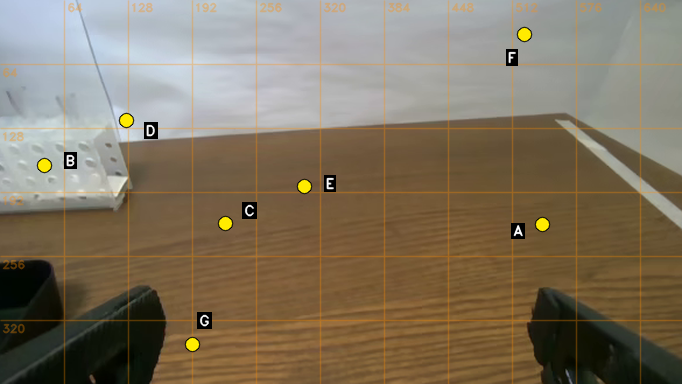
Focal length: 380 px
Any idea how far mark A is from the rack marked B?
54.2 cm
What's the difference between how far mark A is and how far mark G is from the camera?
13.2 cm
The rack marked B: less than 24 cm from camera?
no
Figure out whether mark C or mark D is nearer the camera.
mark C
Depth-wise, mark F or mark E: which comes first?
mark E
